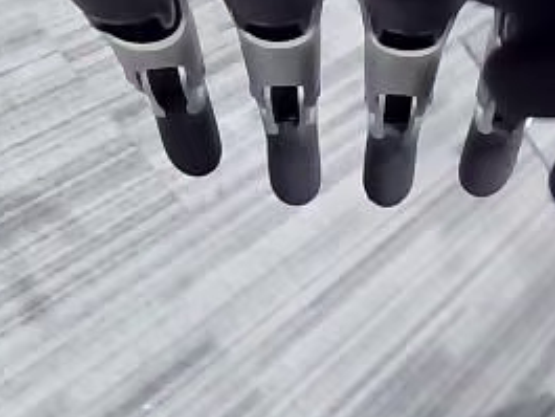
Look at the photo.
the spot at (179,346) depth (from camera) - 25.4 inches
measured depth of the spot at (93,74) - 28.4 inches
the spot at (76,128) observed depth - 27.3 inches
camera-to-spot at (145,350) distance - 25.0 inches
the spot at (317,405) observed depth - 26.2 inches
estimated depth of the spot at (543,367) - 30.6 inches
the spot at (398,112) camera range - 5.7 inches
